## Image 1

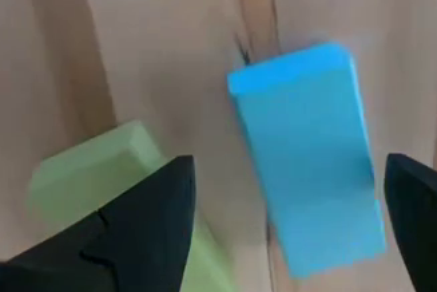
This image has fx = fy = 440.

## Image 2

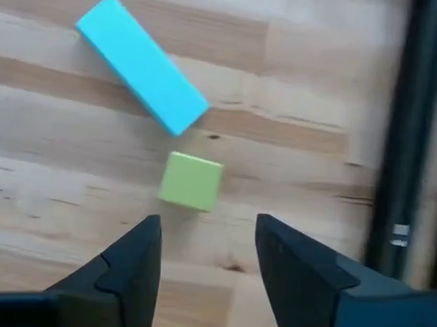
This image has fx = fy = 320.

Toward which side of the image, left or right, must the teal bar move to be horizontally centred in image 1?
Left
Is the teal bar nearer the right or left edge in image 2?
Left
